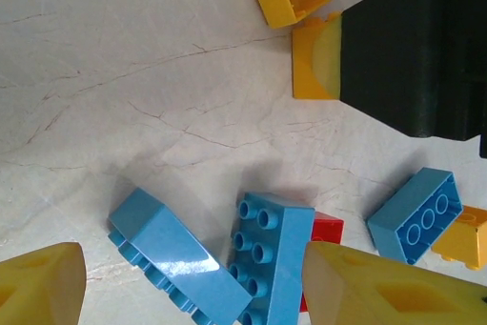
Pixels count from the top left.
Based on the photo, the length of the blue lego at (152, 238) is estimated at 0.069 metres.
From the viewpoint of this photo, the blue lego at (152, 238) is 0.141 metres away.
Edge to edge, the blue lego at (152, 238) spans 0.024 metres.
